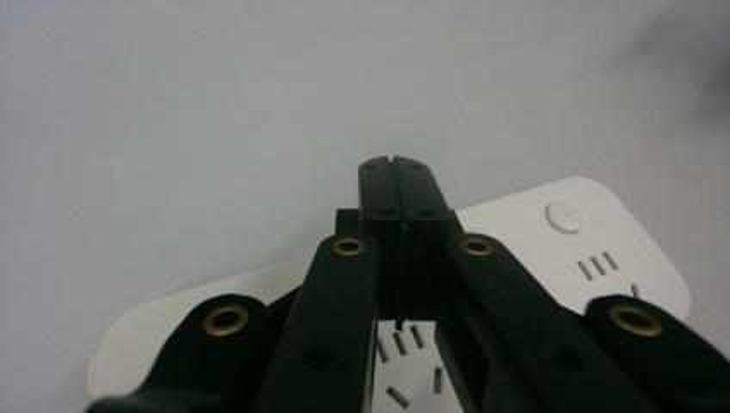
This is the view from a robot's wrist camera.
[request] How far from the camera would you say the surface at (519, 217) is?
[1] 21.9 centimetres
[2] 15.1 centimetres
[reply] 2
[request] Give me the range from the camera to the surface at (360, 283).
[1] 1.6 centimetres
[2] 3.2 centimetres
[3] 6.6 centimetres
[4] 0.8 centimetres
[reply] 3
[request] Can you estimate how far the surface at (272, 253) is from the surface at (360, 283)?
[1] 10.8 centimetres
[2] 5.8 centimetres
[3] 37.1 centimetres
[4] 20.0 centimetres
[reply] 1
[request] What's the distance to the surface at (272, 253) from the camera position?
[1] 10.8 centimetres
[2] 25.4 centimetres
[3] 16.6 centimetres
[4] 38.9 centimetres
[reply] 3
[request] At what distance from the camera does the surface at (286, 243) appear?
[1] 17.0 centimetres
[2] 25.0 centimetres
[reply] 1
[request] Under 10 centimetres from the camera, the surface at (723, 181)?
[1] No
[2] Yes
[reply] 1
